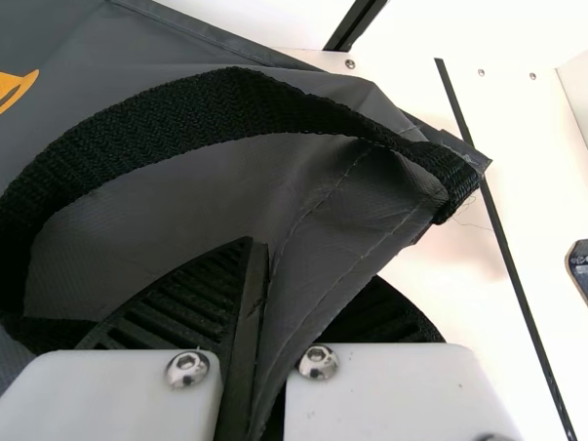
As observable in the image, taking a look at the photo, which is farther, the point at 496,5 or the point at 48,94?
the point at 496,5

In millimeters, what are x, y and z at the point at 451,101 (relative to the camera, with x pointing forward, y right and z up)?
(551, 233, 174)

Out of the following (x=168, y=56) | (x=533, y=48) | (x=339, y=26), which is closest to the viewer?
(x=168, y=56)

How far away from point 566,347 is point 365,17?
510 millimetres

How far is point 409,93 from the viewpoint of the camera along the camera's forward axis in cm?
51.9

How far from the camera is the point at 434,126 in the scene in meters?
0.52

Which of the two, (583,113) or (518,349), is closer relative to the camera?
(518,349)

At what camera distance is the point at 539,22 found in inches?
21.38

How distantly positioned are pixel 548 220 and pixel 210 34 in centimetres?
54.4

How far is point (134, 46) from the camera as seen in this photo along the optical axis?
0.33 meters

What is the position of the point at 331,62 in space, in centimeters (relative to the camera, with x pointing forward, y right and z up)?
(47.6, 4.7, 19.9)

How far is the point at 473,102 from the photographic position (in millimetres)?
570

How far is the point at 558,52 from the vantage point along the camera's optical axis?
0.64 meters

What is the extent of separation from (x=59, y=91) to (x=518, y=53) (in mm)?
662

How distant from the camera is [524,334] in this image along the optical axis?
48.9cm

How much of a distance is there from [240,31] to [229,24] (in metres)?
0.02

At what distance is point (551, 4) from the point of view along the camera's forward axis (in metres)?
0.50

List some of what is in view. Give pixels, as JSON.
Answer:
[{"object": "black strap", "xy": [222, 104]}]
